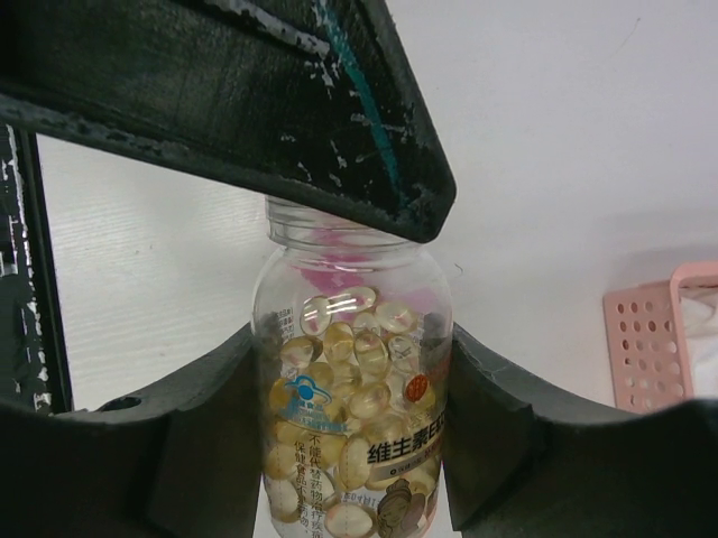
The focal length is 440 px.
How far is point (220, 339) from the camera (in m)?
0.330
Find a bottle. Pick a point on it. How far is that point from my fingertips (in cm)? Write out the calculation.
Where the fingertips would meet: at (353, 320), depth ≈ 14.9 cm
Bottle: at (352, 313), depth ≈ 9.0 cm
Forward = object depth − fingertip depth = 9.0 − 14.9 = -5.9 cm
Right of the fingertips ≈ 0.1 cm
Down from the fingertips ≈ -0.8 cm
Straight-line distance = √(forward² + right² + down²) = √((-5.9)² + 0.1² + (-0.8)²) = 6.0 cm
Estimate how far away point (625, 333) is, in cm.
35.5
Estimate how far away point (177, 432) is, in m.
0.064
